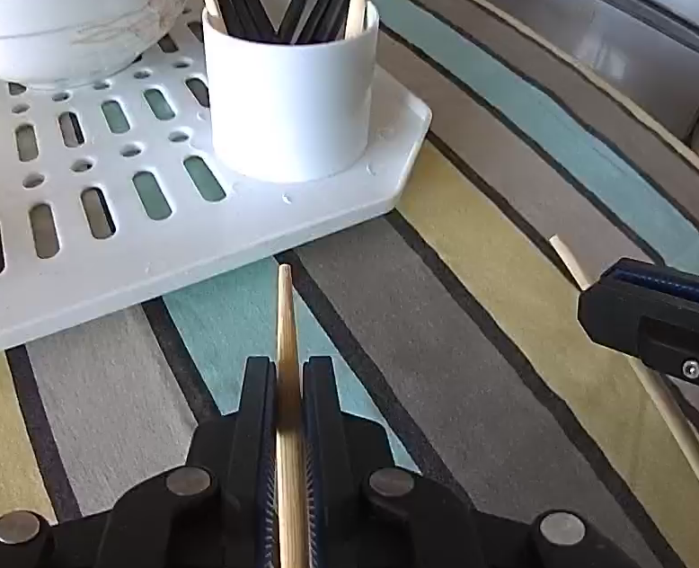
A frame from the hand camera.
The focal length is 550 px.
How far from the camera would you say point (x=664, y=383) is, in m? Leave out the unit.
0.192

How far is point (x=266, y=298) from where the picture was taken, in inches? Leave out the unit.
7.6

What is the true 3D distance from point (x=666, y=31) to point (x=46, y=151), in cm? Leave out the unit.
90.5

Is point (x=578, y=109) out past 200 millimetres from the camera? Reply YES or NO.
YES

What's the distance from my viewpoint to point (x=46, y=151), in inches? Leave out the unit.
8.6

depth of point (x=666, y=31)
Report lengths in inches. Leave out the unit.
28.7

